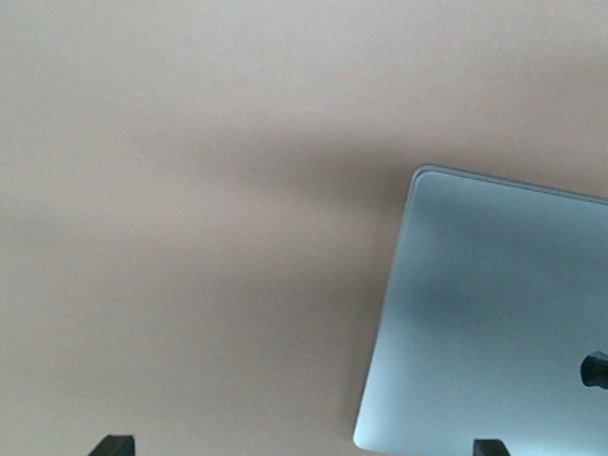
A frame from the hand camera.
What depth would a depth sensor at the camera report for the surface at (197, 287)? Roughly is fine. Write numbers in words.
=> Thirty-eight centimetres.
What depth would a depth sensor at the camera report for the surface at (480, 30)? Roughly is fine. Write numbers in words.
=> Thirty-two centimetres.
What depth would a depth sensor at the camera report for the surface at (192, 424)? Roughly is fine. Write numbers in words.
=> Forty-two centimetres.
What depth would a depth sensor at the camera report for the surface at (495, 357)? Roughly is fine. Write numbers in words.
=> Thirty-seven centimetres.
